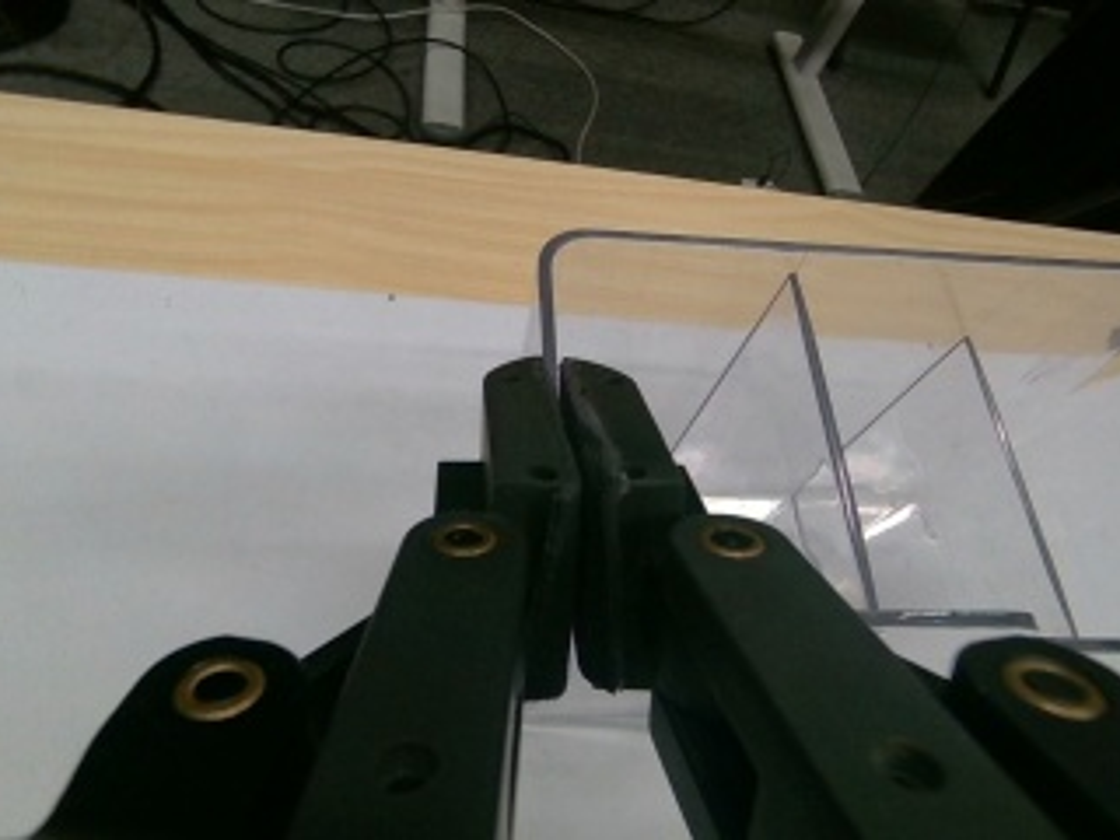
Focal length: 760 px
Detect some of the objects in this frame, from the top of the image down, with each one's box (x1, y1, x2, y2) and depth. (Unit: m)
1. white metal leg: [774, 0, 861, 196]; 1.558 m
2. white metal leg: [420, 0, 466, 140]; 1.385 m
3. black cable: [756, 147, 794, 189]; 1.462 m

